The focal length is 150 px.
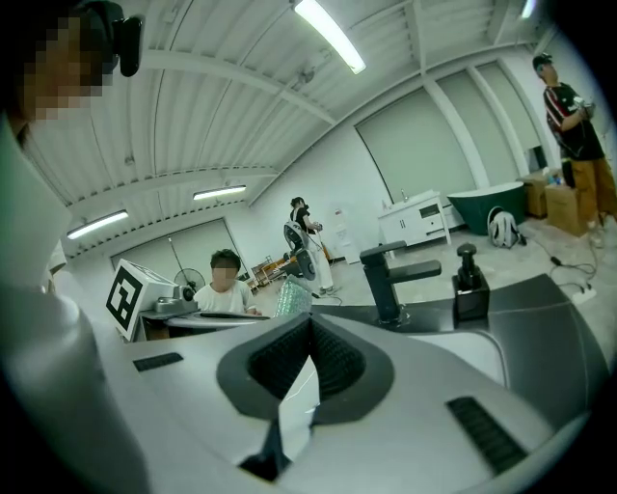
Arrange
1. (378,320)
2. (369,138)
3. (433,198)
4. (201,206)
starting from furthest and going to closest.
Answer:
(201,206) → (369,138) → (433,198) → (378,320)

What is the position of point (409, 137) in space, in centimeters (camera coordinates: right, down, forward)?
(169.0, -182.7, 187.0)

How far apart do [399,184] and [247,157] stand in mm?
2939

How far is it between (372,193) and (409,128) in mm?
1352

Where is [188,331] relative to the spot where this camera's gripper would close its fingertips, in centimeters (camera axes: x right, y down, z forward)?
(-10.6, 2.8, -0.6)

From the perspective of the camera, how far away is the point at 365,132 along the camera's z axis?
2249 millimetres

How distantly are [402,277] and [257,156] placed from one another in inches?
130.05

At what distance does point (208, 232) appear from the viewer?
3795 mm

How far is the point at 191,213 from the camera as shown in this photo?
3399mm

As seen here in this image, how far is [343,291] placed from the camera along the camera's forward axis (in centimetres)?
200.8

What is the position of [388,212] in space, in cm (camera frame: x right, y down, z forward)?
(122.5, -49.5, 208.1)

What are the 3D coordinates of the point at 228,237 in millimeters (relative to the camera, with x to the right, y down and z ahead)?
(-2529, -210, 4203)

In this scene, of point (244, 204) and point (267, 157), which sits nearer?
point (267, 157)

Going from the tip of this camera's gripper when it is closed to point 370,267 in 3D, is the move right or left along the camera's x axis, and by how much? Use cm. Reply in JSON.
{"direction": "right", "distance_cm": 13.0}

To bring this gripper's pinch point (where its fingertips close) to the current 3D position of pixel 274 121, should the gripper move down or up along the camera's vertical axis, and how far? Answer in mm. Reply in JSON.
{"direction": "up", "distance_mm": 2014}

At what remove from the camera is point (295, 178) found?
3.37 meters

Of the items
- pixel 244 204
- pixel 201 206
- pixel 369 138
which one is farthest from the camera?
pixel 244 204

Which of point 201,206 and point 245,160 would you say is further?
point 201,206

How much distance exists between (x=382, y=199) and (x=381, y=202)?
56 mm

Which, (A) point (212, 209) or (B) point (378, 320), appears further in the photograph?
(A) point (212, 209)

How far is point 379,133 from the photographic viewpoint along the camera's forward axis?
6.982ft

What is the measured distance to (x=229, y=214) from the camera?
14.005ft

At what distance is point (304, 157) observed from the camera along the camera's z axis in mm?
3061

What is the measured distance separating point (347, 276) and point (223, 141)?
3004 mm

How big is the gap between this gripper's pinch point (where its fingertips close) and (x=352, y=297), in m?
1.86

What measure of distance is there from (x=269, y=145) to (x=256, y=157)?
40.8cm

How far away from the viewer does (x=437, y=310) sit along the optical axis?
0.24 metres
